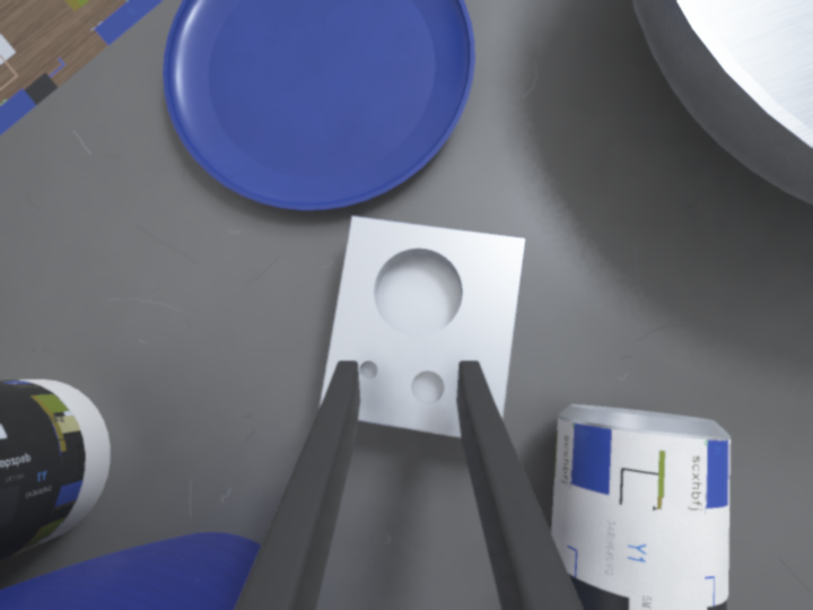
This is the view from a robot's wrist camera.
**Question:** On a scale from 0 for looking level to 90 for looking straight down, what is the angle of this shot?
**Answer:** 82°

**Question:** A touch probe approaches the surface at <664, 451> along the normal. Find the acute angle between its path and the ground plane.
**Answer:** 86°

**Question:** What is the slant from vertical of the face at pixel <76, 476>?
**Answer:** 0°

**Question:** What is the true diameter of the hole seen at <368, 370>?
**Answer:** 0.7 cm

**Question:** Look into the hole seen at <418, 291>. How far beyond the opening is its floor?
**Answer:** 1.3 cm

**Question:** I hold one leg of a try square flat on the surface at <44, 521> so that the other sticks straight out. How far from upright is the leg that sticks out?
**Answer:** 90°

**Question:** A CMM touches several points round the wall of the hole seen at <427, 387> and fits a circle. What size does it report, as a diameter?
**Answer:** 1.2 cm

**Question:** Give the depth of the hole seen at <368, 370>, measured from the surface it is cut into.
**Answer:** 0.5 cm

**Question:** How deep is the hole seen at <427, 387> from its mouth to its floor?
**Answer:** 0.6 cm

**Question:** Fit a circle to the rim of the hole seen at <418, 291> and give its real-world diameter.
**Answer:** 3.3 cm

